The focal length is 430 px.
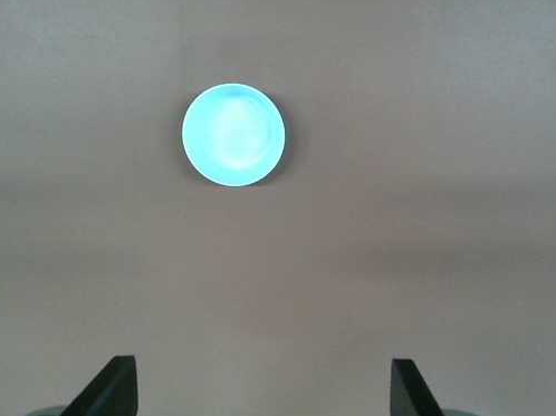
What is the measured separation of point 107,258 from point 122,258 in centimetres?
2.0

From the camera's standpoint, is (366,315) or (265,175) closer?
(265,175)

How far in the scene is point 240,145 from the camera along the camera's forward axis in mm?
552

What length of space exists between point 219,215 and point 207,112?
137 mm

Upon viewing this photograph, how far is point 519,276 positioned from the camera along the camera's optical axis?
1.973 feet

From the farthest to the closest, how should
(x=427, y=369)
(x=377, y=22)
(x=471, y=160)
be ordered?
(x=427, y=369)
(x=471, y=160)
(x=377, y=22)

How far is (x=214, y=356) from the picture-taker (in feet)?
2.087

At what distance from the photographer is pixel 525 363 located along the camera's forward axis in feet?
2.096

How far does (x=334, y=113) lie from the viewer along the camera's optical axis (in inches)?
21.47

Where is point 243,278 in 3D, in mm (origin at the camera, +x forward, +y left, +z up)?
(603, 47, -98)

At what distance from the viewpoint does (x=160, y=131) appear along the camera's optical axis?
55.2 cm

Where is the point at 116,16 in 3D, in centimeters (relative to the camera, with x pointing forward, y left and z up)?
(51.8, 19.1, 22.7)

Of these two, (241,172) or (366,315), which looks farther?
(366,315)

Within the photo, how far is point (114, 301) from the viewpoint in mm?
613

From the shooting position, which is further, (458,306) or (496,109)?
(458,306)

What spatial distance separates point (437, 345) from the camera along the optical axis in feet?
2.068

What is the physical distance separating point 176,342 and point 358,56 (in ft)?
1.529

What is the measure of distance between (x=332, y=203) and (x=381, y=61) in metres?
0.189

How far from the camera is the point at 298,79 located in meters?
0.535

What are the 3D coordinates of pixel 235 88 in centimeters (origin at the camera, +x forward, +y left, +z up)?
(51.7, 5.1, 14.2)

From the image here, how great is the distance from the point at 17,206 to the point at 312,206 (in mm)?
388

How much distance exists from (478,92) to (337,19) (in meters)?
0.200

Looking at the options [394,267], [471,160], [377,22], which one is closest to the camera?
[377,22]
